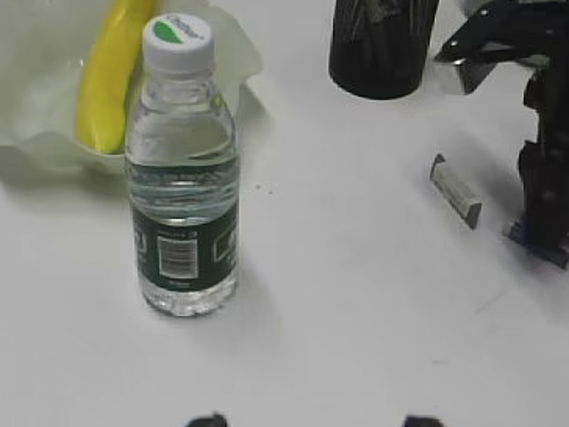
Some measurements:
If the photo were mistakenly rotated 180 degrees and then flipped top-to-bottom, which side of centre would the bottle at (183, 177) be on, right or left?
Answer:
Right.
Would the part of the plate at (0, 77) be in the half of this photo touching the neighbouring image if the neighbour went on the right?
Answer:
No.
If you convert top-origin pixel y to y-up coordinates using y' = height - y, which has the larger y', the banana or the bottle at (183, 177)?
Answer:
The banana.
